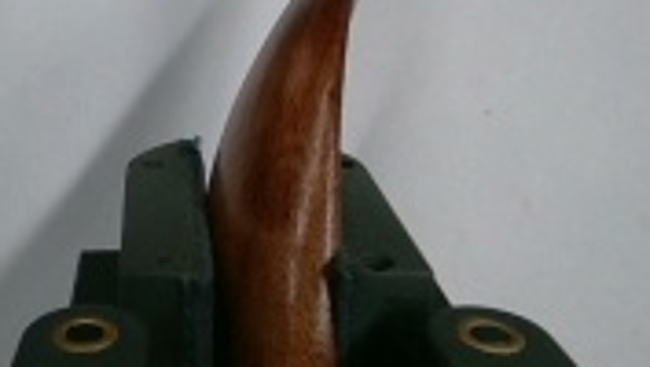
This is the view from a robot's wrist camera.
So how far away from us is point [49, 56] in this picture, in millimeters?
152mm.

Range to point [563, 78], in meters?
0.187m.

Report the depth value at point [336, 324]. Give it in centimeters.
7.8cm.

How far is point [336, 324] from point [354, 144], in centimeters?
8.9cm.

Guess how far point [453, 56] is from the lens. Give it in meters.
0.182m.

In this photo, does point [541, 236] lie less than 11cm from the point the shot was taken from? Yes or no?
No.

